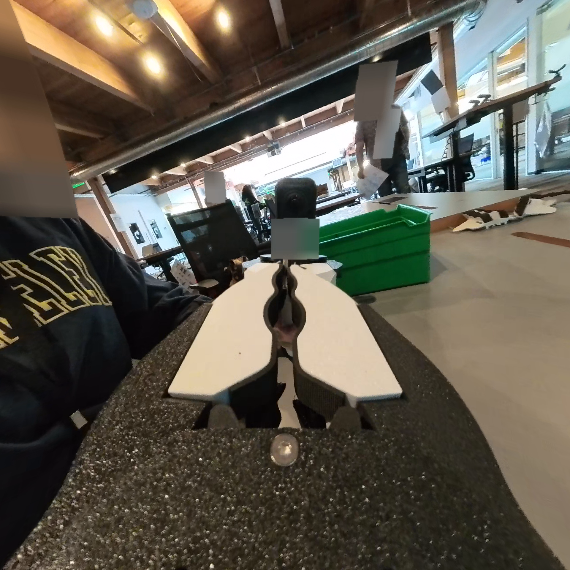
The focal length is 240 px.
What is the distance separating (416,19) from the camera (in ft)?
11.54

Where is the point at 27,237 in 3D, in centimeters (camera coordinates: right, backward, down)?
(-27.1, -25.1, -4.9)

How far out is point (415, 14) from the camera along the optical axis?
3.51 meters

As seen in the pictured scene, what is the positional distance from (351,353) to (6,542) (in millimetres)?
256

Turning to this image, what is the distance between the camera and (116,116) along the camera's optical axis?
4234 mm

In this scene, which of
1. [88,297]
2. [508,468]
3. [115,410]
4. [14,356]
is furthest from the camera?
[88,297]

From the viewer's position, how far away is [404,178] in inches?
90.56

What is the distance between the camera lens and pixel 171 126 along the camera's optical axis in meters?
4.37

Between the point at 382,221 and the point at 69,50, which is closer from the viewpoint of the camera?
the point at 382,221

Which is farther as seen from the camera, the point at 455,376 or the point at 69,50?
the point at 69,50

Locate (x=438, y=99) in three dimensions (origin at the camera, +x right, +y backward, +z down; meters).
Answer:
(1.820, -2.828, -2.193)

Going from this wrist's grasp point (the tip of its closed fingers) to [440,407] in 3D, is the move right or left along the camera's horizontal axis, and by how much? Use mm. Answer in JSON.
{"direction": "right", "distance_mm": 39}

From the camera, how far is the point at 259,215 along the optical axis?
383.7 cm

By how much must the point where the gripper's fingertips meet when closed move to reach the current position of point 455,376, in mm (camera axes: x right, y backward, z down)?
(142, -57, 86)

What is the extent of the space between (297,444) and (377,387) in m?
0.03

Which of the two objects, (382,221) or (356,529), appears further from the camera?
(382,221)

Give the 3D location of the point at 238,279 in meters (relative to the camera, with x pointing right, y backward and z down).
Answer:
(-0.230, -1.185, -0.027)

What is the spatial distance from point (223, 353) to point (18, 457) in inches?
8.49

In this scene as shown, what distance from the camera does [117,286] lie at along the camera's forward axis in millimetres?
340

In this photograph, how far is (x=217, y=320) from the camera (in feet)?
0.28

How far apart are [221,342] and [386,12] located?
5.59m

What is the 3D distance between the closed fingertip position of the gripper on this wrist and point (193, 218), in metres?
1.47

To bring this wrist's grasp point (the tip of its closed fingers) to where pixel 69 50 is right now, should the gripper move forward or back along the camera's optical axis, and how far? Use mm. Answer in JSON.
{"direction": "forward", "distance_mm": 2618}

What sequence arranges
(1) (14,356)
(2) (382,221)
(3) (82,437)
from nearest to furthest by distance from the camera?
(1) (14,356) → (3) (82,437) → (2) (382,221)

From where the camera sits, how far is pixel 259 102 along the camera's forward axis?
13.584 ft

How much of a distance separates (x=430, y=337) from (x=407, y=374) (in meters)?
0.22

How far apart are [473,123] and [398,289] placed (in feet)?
11.01
